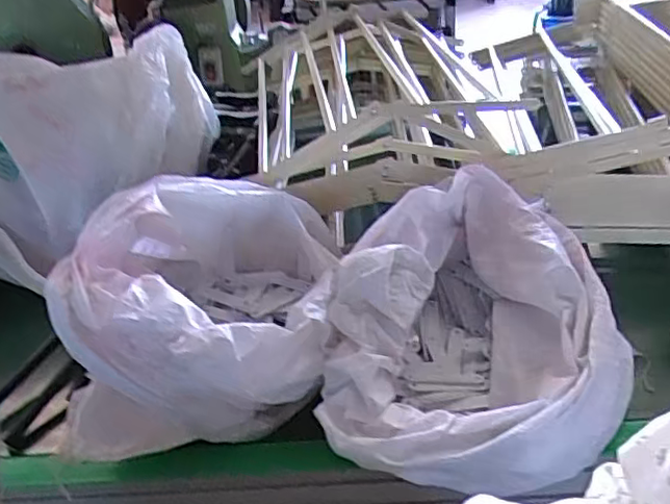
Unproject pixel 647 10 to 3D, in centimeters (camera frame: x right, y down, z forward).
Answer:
(58.9, -45.4, 121.7)

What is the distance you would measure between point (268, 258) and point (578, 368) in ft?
1.333

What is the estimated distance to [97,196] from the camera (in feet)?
3.294

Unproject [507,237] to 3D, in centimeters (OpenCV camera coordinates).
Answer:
(20.3, -1.7, 76.3)

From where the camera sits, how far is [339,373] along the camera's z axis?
0.644 meters

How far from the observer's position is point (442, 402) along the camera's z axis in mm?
716

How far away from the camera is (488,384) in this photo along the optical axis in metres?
0.724

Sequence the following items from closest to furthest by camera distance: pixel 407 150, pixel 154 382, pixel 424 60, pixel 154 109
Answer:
pixel 154 382 < pixel 407 150 < pixel 154 109 < pixel 424 60

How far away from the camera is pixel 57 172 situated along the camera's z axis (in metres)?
1.019

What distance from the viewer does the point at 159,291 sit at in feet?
2.117

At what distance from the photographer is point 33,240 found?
988 mm

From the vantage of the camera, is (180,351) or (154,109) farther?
(154,109)

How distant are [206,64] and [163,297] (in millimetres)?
1523

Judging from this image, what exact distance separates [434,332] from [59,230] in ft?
1.968

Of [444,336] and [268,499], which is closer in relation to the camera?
[268,499]

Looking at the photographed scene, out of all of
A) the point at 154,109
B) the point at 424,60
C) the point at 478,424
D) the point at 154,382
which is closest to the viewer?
the point at 478,424

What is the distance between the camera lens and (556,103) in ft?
4.790

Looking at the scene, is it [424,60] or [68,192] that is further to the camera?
[424,60]

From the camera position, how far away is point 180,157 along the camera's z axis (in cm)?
110.9

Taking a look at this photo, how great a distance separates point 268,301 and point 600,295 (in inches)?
16.23

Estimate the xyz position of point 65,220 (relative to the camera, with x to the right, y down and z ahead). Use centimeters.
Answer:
(-42.2, -5.0, 101.1)

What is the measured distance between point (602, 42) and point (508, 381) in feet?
3.214

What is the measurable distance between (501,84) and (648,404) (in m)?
1.031
